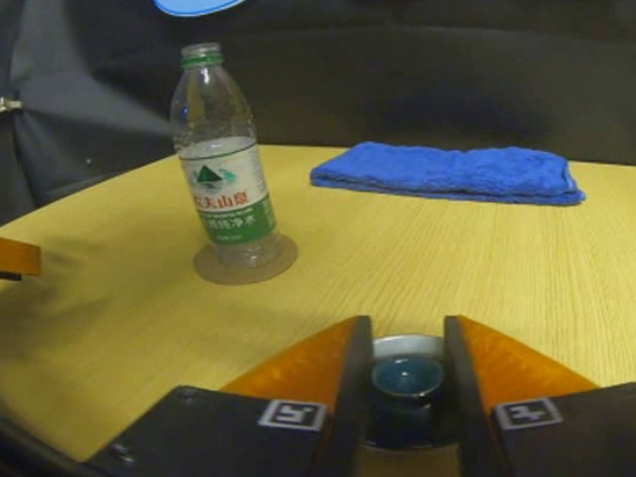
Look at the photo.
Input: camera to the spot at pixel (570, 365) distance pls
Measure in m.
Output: 0.184 meters.
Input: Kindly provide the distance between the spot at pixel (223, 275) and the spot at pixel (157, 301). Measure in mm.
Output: 70 millimeters.
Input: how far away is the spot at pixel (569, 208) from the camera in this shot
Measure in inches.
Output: 14.6 inches.
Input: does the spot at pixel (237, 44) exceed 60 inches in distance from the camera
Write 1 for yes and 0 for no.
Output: 0
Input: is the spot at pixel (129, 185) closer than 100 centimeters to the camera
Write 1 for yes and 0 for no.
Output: 1
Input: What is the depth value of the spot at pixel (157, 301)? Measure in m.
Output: 0.314 meters.
